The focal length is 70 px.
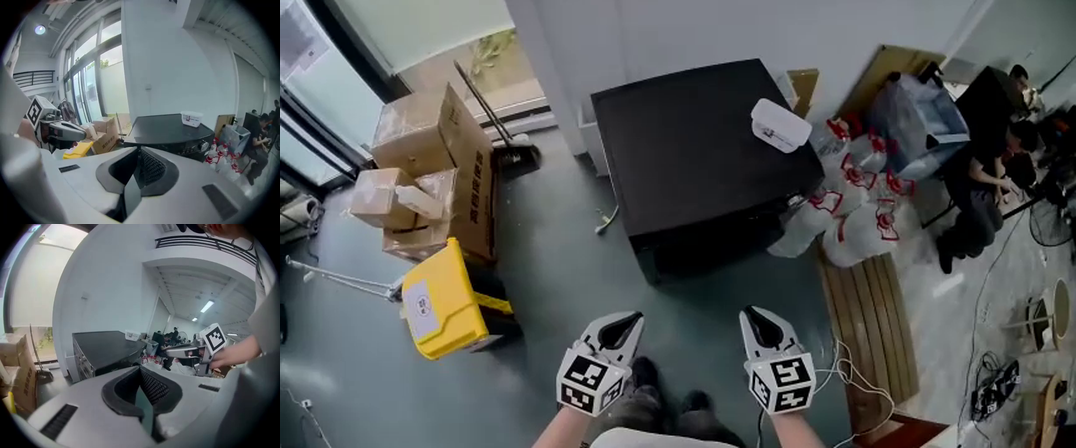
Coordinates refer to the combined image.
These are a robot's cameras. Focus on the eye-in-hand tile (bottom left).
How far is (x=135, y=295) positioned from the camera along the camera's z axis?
52.65 inches

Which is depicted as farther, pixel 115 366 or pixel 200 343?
pixel 115 366

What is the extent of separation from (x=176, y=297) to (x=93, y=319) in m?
3.495

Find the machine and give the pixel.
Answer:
(105,346)

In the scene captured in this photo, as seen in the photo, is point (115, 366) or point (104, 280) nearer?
point (115, 366)

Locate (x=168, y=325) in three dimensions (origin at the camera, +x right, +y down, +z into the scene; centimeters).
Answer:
(255.5, -80.8, 550.5)

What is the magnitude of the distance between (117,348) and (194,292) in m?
2.986

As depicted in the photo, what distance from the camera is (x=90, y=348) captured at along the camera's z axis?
363 mm

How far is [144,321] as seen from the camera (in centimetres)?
206.8

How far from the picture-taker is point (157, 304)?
277.7 cm

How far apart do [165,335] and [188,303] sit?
236.0 centimetres

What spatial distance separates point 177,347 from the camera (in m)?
0.215

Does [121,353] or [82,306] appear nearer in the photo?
[121,353]

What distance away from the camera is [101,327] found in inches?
39.84

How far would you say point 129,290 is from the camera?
1.159 metres

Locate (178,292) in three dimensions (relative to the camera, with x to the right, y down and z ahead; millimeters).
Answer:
(1631, -1773, 2244)

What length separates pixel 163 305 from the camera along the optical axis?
335.4cm

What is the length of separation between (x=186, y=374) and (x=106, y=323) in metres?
3.182
